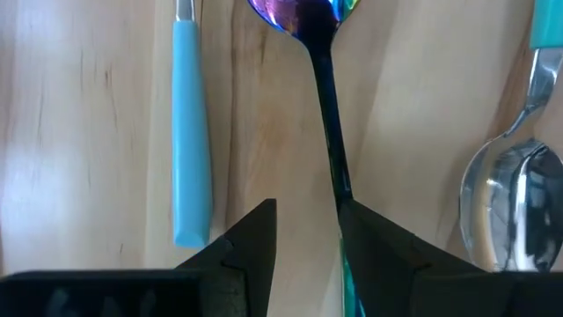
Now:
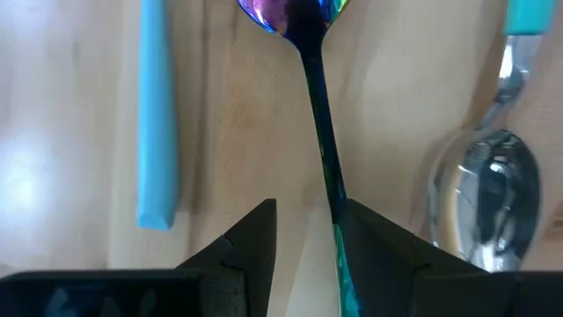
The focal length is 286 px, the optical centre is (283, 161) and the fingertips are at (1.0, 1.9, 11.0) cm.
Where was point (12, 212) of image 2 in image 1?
[47, 230]
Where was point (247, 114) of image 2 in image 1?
[276, 130]
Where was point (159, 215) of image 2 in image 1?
[195, 233]
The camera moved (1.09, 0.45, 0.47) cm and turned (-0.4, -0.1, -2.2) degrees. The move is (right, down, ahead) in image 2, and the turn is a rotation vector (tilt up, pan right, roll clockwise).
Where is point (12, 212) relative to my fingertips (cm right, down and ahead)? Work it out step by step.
Same point in image 1: (47, 230)
Lens distortion: small
Corrected for the turn = (47, 230) rotated by (0.4, 0.1, 2.2) degrees = (46, 219)
Shift in x = 46 - 12 = 34 px
Pixels from centre = 46 - 283 = -237 px
Depth = (focal length · move right - pixels from centre · move ahead) / shift = (286 · 1.09 - (-237) · 0.47) / 34 = (311.74 - (-111.39)) / 34 = 423.13 / 34 = 12.4 cm
Right of the camera ≈ -11.9 cm
Down from the camera ≈ 2.2 cm
Offset = (right, down, depth) - fingertips = (-11.9, 2.2, 12.4) - (1.0, 1.9, 11.0) = (-12.9, 0.3, 1.4) cm
Between the fingers? no
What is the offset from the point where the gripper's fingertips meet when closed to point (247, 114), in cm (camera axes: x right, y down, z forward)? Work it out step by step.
Same point in image 1: (276, 130)
Lens distortion: small
Corrected for the turn = (276, 130) rotated by (0.4, 0.1, 2.2) degrees = (278, 128)
Shift in x = 278 - 247 = 31 px
Pixels from centre = 278 - 283 = -5 px
Depth = (focal length · move right - pixels from centre · move ahead) / shift = (286 · 1.09 - (-5) · 0.47) / 31 = (311.74 - (-2.35)) / 31 = 314.09 / 31 = 10.1 cm
Right of the camera = (x - centre x) · depth / focal length = (247 - 283) · 10.1 / 286 = -1.3 cm
Down from the camera = (y - centre y) · depth / focal length = (114 - 161) · 10.1 / 286 = -1.7 cm
Offset = (right, down, depth) - fingertips = (-1.3, -1.7, 10.1) - (1.0, 1.9, 11.0) = (-2.3, -3.6, -0.9) cm
Between the fingers? no
